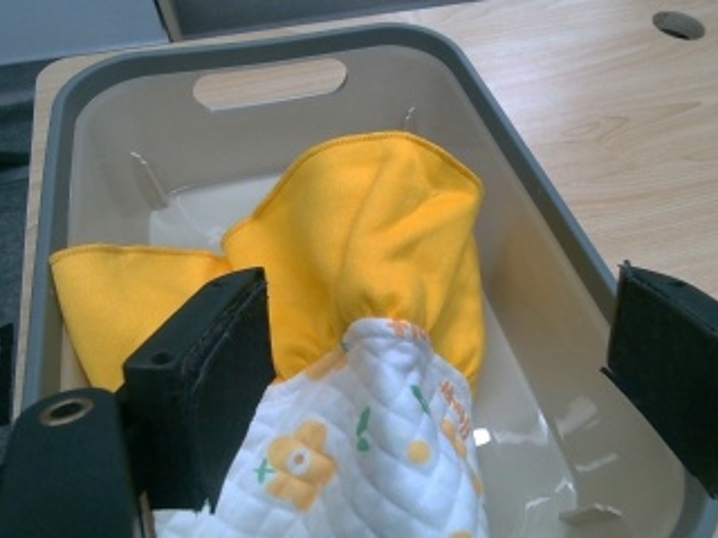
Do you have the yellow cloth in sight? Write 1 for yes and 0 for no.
1
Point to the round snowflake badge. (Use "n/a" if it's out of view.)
n/a
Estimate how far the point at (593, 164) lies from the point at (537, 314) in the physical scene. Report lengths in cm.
About 16.8 centimetres, straight-line.
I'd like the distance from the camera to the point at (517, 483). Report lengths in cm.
21.5 centimetres, roughly.
